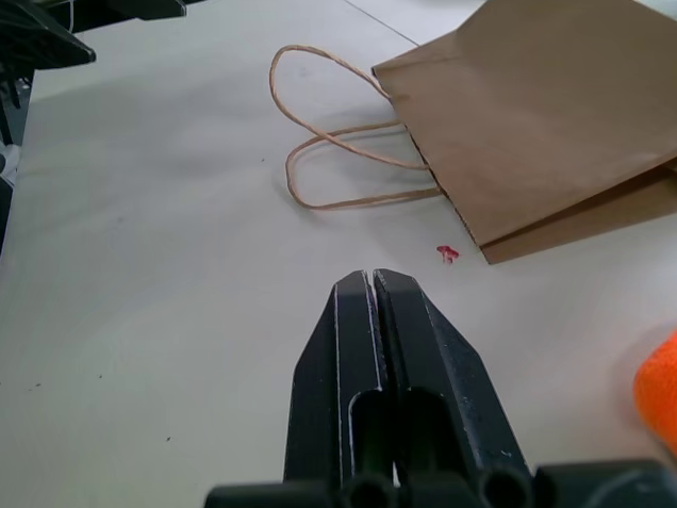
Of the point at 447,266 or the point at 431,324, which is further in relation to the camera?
the point at 447,266

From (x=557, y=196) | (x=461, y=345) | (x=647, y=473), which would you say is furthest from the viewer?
(x=557, y=196)

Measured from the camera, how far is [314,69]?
1.264 feet

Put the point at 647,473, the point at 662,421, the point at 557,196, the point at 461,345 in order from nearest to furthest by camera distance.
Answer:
the point at 647,473
the point at 461,345
the point at 662,421
the point at 557,196

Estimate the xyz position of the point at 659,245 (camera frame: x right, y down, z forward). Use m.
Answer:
(0.167, -0.004, 0.218)

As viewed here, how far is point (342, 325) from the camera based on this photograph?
73 millimetres

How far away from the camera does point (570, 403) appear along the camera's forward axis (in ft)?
0.56

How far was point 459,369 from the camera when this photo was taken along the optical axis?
65mm

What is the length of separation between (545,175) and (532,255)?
0.04m

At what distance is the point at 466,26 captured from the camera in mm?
323

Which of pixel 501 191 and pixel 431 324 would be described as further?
pixel 501 191

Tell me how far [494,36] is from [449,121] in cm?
8.6

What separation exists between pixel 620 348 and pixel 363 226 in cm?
13.9

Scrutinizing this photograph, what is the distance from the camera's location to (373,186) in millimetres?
272

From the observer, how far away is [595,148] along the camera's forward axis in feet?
0.71

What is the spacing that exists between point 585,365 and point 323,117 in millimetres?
245

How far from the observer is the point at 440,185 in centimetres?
24.8

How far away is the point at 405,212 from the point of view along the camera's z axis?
253 mm

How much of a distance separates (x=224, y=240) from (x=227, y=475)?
0.432ft

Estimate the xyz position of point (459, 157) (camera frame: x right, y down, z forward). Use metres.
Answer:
(0.072, -0.057, 0.250)

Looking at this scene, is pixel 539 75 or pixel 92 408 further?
pixel 539 75

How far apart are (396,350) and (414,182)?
0.22 m

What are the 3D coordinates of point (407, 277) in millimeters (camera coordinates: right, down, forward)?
(13, 5, 83)
